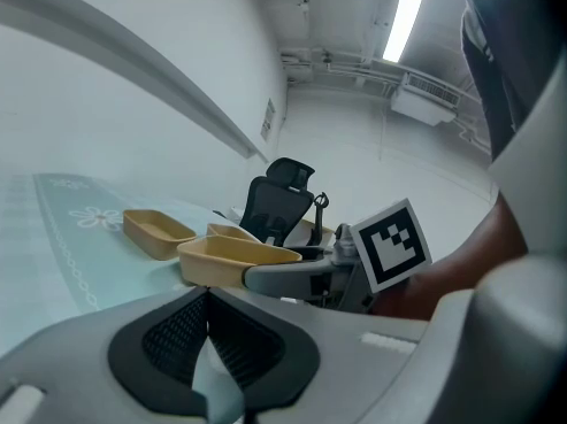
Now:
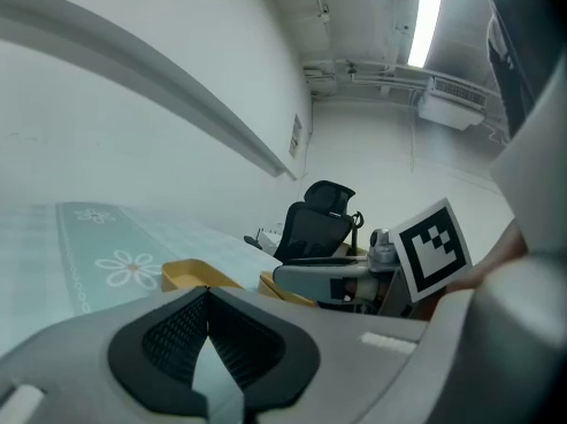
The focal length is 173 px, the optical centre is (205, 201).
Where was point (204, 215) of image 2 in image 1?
[175, 190]
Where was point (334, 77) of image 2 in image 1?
[310, 65]
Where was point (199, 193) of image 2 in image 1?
[170, 169]
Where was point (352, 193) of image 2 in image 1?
[311, 171]
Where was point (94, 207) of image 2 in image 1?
[69, 178]
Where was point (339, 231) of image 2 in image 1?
[299, 206]
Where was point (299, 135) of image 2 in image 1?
[272, 118]
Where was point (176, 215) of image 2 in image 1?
[147, 189]
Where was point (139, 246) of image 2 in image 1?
[109, 205]
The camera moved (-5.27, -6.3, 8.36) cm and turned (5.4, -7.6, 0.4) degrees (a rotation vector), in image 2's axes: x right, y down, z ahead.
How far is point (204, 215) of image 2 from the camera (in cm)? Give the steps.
Match in image 1: (175, 190)
Lens distortion: small
Corrected for the turn = (175, 190) rotated by (-5.4, 7.6, -0.4) degrees = (198, 207)
Disparity in y = 207 - 215 = -8 px, too small to triangulate
Estimated depth ~ 138.6 cm
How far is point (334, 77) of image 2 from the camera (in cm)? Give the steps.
Match in image 1: (310, 65)
Lens distortion: too large to triangulate
Estimated depth ~ 199.7 cm
